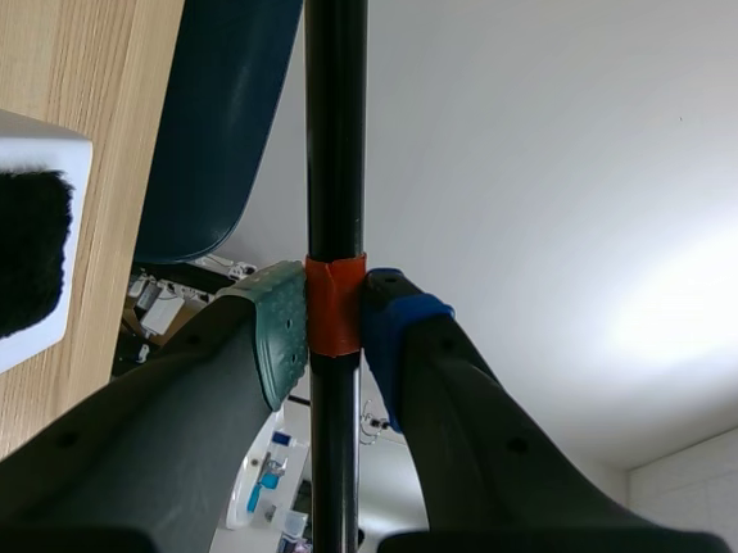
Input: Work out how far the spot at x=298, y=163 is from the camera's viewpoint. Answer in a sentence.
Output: The spot at x=298, y=163 appears at a camera distance of 1.44 metres.
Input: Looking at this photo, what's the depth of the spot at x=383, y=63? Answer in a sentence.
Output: The distance between the camera and the spot at x=383, y=63 comes out to 1.11 metres.
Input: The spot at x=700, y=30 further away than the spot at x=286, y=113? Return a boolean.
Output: False
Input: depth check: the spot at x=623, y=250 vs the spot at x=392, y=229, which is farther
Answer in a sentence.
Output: Of the spot at x=623, y=250 and the spot at x=392, y=229, the more remote from the camera is the spot at x=392, y=229.
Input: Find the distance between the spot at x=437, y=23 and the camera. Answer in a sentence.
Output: The z-distance from the camera to the spot at x=437, y=23 is 1.01 metres.
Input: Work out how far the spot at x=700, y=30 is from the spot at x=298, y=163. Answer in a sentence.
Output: As the crow flies, the spot at x=700, y=30 to the spot at x=298, y=163 is 0.99 metres.
